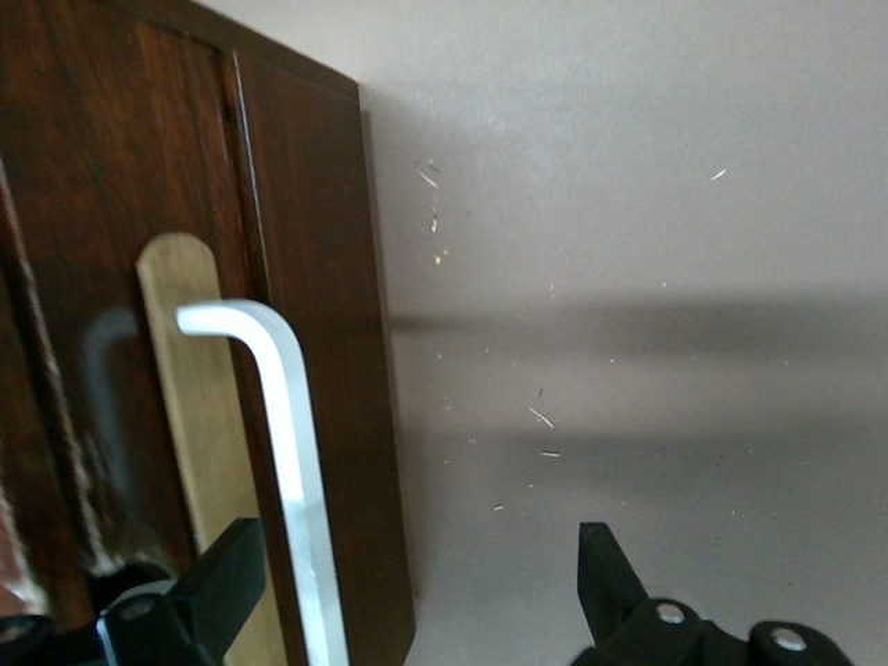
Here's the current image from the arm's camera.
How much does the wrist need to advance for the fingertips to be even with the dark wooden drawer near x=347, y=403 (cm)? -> 10.4
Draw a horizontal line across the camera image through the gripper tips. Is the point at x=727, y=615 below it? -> yes
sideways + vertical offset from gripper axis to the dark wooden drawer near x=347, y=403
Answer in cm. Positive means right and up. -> [-4.0, 2.2]
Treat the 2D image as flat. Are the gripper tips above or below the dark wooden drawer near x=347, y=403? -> below
